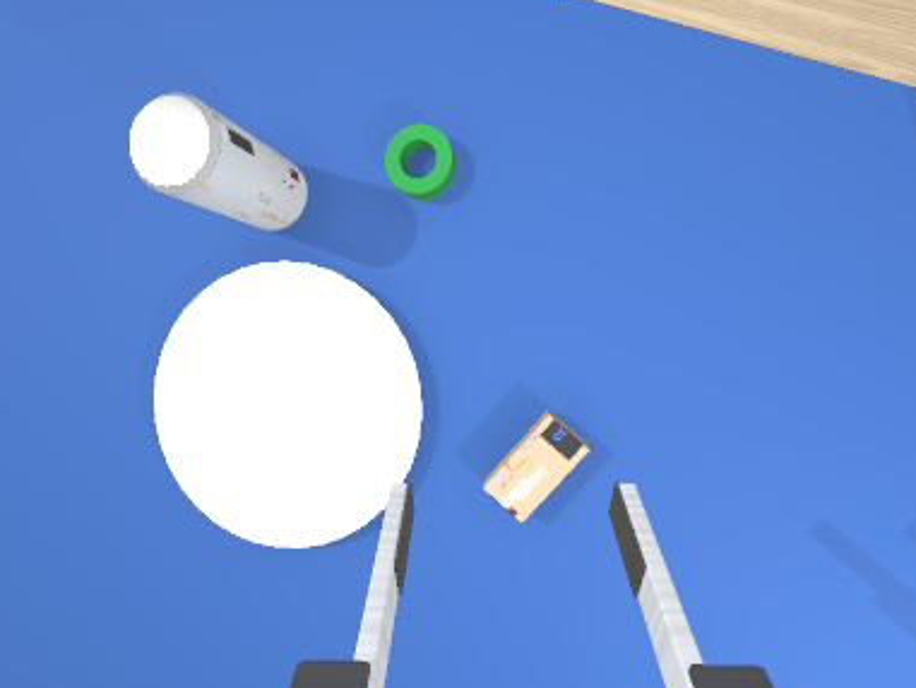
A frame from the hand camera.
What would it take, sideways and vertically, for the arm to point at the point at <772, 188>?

Move the gripper 0.221 metres right and 0.036 metres up.

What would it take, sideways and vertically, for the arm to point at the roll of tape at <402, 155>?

Move the gripper 0.075 metres left and 0.055 metres up.

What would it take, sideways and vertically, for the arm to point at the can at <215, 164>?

Move the gripper 0.183 metres left and 0.063 metres up.

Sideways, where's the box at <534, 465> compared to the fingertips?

Looks like 0.036 metres right.

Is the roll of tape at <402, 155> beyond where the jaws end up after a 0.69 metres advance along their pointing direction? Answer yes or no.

no

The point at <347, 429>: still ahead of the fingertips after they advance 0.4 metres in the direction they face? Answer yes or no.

no

